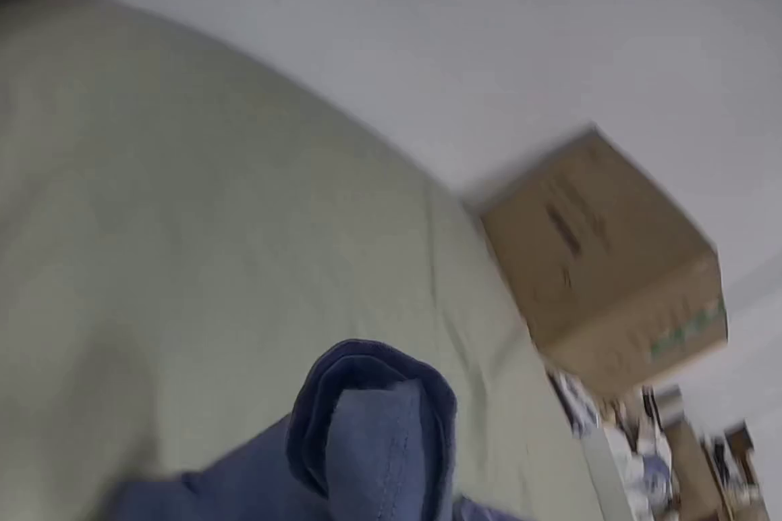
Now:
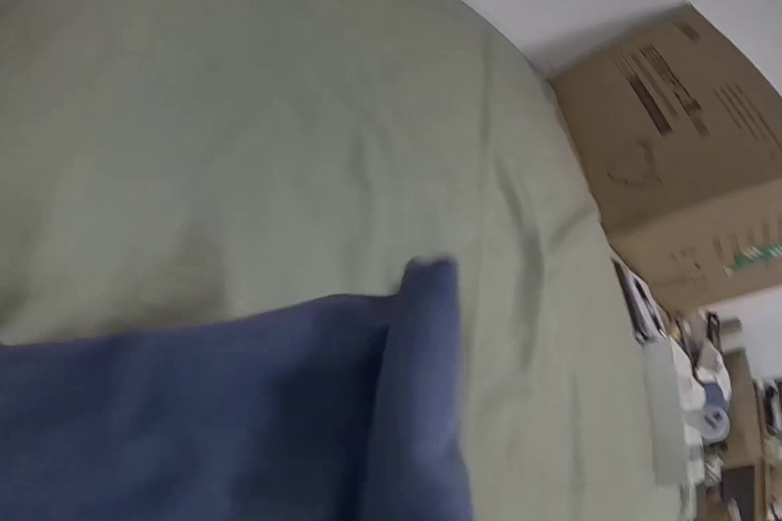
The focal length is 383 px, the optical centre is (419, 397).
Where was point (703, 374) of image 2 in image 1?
[644, 446]
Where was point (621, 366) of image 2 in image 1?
[562, 458]
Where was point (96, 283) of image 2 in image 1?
[218, 438]
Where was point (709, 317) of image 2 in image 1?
[645, 394]
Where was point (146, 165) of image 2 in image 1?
[229, 355]
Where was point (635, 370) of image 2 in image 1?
[576, 458]
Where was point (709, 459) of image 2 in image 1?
[665, 519]
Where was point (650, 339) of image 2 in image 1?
[585, 431]
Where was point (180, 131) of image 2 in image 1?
[244, 328]
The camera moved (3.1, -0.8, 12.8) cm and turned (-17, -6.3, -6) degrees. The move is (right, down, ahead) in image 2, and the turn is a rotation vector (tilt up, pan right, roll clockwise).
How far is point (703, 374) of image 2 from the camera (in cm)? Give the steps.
In image 1: (644, 446)
Lens distortion: too large to triangulate
Depth by eye ≈ 89.8 cm
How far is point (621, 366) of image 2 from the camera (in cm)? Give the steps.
In image 1: (562, 458)
Lens distortion: too large to triangulate
Depth by eye ≈ 53.9 cm
